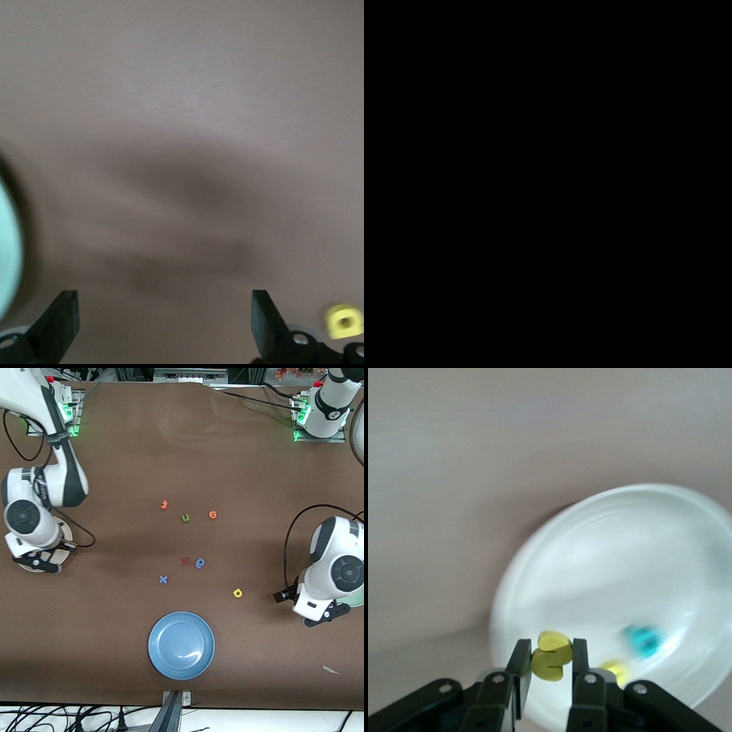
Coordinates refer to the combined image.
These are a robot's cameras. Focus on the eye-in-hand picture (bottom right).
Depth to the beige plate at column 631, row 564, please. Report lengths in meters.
0.221 m
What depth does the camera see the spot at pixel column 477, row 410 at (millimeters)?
190 mm
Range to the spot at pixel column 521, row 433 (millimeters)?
196 mm
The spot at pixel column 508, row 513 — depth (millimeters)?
206 mm
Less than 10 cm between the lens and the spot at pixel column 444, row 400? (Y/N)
N
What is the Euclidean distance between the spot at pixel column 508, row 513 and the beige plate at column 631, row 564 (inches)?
3.9 in
